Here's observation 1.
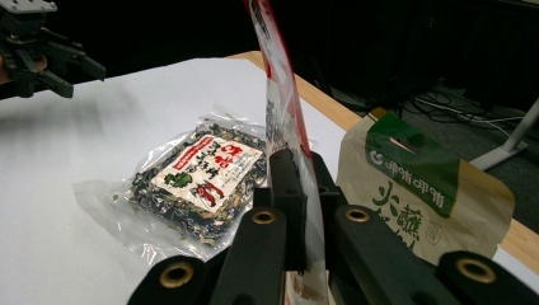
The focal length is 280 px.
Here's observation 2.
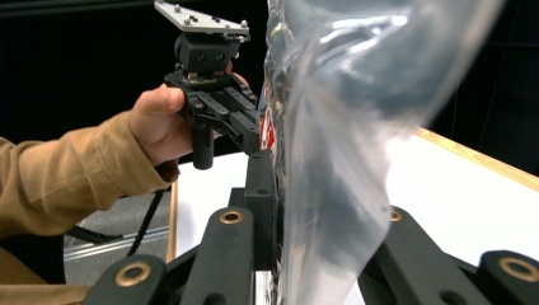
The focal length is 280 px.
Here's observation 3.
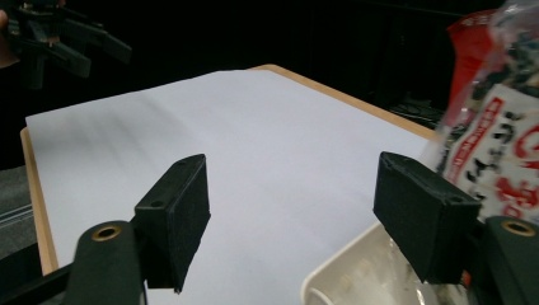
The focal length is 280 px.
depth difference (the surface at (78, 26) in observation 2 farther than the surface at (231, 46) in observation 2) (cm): 47.2
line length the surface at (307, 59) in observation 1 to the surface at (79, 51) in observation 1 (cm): 136.9
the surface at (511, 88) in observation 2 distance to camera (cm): 125.3
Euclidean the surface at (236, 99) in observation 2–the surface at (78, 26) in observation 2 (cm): 73.0
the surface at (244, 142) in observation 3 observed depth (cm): 43.6
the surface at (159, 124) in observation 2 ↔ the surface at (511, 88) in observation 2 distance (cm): 157.4
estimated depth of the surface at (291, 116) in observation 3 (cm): 51.1
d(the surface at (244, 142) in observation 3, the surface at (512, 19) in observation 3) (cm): 33.5
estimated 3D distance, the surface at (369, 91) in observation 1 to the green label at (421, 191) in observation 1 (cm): 163.6
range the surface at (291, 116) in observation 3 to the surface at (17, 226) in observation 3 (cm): 124.5
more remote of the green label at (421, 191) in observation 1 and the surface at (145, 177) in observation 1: surface at (145, 177) in observation 1
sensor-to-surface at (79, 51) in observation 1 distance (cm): 44.0
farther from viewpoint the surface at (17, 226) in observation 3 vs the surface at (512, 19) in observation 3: surface at (17, 226) in observation 3
